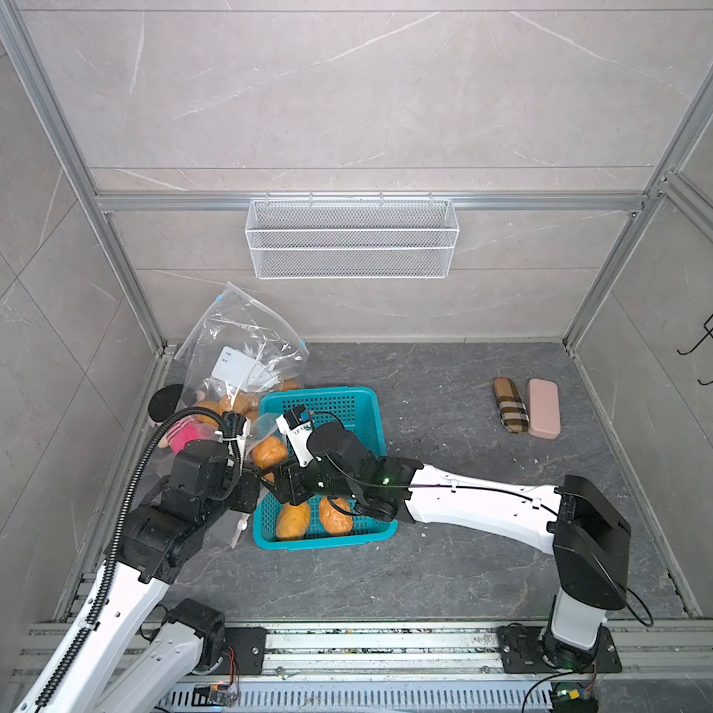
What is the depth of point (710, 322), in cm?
79.6
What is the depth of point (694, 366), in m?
0.861
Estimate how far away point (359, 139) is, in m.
0.849
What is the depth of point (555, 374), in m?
1.164
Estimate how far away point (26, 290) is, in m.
0.760
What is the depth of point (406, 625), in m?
0.790
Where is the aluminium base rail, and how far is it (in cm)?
(359, 668), 74.3 cm
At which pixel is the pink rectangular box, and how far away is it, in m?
(544, 422), 1.031 m
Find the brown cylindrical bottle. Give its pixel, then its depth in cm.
(513, 411), 104.8 cm
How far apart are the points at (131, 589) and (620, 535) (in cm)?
53.7
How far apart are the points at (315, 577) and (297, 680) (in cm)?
16.5
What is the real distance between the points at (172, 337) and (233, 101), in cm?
66.2
